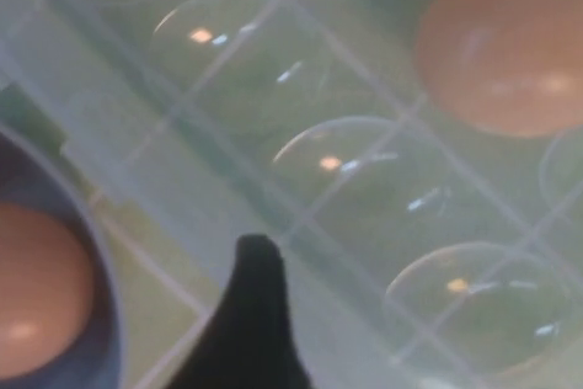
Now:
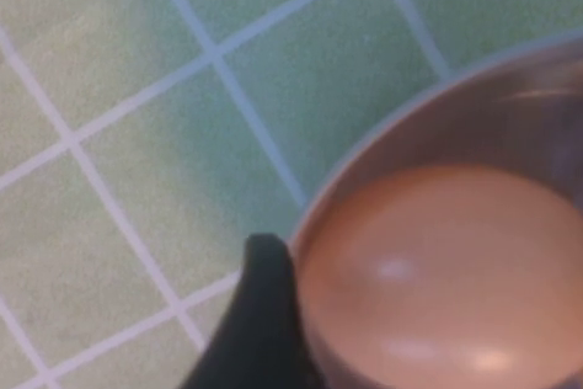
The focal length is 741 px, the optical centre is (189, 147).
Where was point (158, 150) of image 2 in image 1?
out of view
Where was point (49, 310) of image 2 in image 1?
out of view
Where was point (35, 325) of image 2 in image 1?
out of view
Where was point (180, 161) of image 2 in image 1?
out of view
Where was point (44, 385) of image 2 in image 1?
out of view
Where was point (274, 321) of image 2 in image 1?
on the gripper
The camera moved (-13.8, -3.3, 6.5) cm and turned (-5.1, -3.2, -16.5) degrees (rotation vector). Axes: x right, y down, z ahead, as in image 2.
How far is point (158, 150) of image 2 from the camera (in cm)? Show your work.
Match in image 1: out of view, so can't triangulate
Depth by eye ≈ 18.0 cm
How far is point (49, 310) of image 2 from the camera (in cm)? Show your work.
Match in image 1: out of view, so can't triangulate
Depth by eye ≈ 19.4 cm
